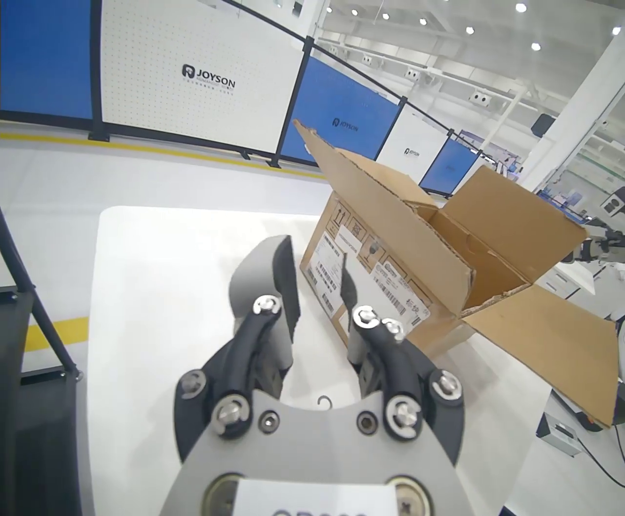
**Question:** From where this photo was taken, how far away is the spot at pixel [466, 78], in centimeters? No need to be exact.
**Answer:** It's roughly 490 cm from the lens.

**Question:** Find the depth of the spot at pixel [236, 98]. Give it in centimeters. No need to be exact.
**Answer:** Estimated at 194 cm.

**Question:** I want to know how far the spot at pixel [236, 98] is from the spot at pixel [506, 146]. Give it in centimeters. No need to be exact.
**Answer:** Approximately 576 cm.

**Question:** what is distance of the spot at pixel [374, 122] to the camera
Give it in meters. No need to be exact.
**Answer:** It's about 2.79 m away.

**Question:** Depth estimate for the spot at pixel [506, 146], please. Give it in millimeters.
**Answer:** I'd say 4892 mm.

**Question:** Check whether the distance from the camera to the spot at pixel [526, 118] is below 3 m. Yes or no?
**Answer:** No

